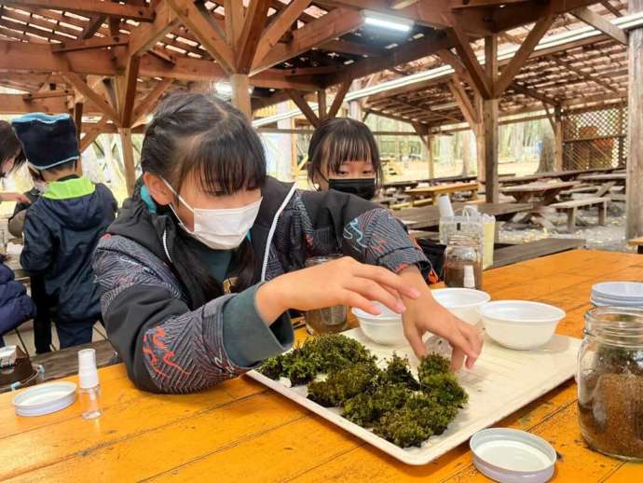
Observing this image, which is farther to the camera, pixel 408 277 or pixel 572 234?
pixel 572 234

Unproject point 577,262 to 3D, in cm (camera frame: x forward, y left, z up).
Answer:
(196, -108, -9)

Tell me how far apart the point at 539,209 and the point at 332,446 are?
8.39m

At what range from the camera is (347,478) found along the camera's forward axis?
0.61 metres

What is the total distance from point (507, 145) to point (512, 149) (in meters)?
0.31

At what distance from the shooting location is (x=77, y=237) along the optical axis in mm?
2580

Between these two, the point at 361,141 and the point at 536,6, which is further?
the point at 536,6

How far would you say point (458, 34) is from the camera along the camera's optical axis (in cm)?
518

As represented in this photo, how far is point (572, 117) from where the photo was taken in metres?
14.4

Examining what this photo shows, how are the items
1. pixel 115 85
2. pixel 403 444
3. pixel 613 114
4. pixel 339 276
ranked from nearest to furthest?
1. pixel 403 444
2. pixel 339 276
3. pixel 115 85
4. pixel 613 114

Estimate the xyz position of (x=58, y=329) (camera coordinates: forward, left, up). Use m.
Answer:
(2.68, 1.53, -0.51)

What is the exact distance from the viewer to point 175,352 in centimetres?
84

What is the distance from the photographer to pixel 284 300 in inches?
31.0

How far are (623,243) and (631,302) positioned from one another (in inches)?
249

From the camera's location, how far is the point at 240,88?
4.23 metres

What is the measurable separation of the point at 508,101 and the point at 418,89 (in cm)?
474

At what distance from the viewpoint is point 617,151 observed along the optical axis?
45.5 feet

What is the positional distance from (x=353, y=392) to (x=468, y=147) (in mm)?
18518

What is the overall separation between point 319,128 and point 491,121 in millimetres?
4085

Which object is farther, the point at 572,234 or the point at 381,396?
the point at 572,234

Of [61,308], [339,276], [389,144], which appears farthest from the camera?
[389,144]

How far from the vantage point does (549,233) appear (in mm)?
7730

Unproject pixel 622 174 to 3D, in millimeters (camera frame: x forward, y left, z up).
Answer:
(9945, -6469, 1434)
